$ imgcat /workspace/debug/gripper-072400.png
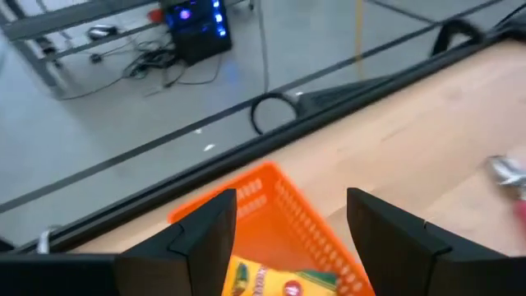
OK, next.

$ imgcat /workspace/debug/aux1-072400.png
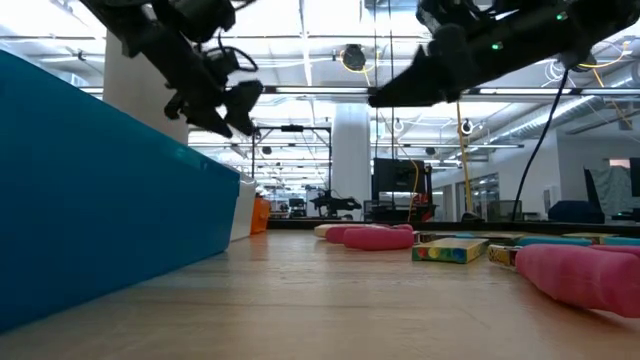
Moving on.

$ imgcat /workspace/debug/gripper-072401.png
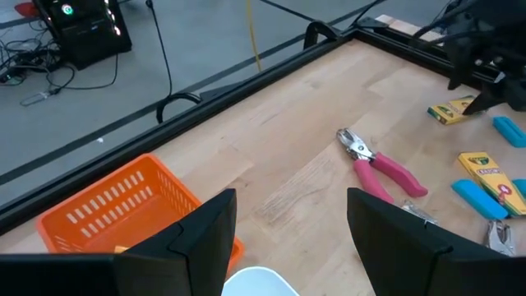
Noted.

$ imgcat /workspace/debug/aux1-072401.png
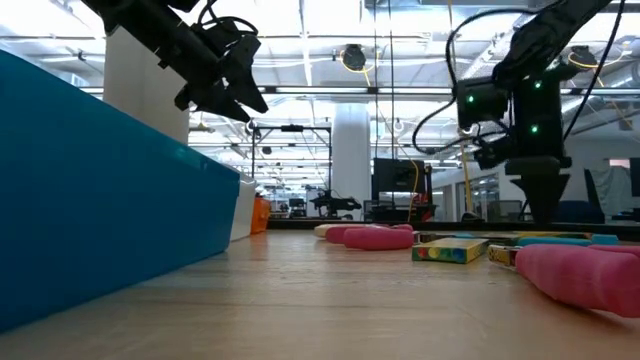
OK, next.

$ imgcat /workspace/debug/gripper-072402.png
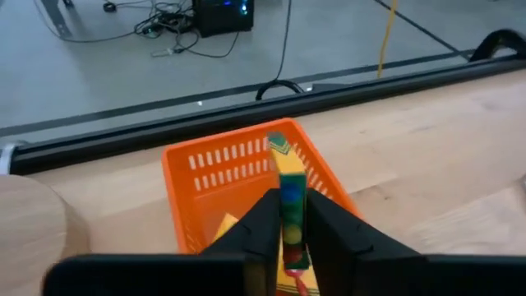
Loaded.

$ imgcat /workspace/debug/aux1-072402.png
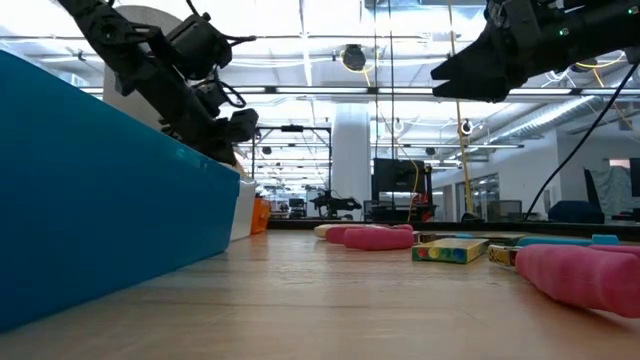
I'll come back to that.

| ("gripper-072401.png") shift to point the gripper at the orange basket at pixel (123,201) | left 16.1 centimeters, down 9.1 centimeters |
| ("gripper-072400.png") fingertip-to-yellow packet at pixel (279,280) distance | 13.9 centimeters |
